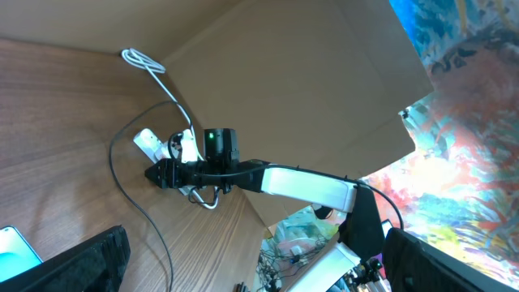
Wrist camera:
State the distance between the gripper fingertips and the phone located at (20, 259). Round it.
40 cm
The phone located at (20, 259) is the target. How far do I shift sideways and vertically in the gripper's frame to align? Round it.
left 30 cm, then down 20 cm
